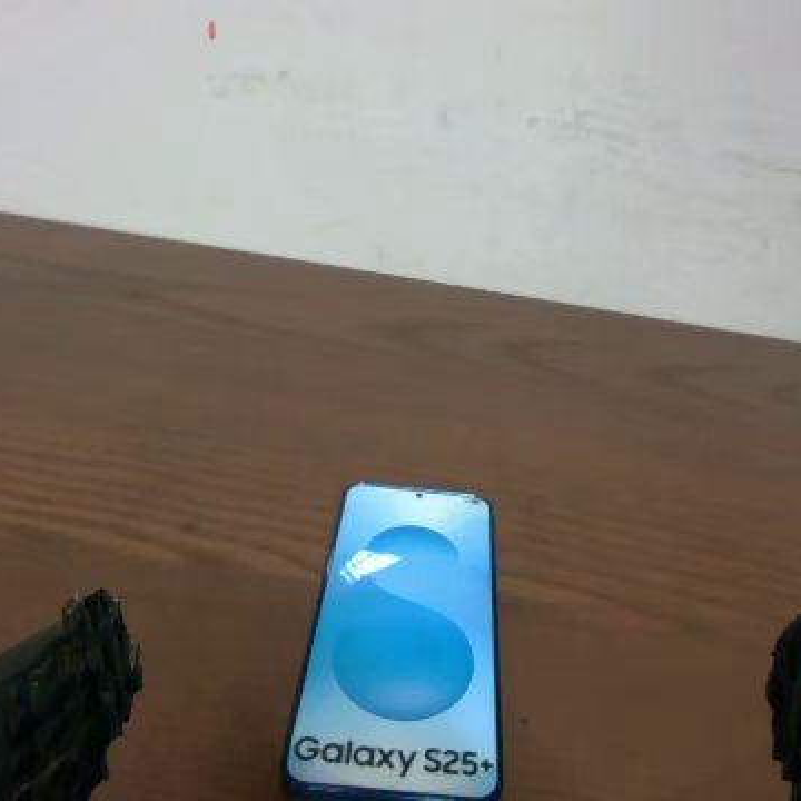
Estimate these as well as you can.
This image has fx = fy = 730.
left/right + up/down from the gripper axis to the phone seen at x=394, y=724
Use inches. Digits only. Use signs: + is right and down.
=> -0.8, 5.7
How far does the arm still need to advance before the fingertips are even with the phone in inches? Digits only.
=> 4.3
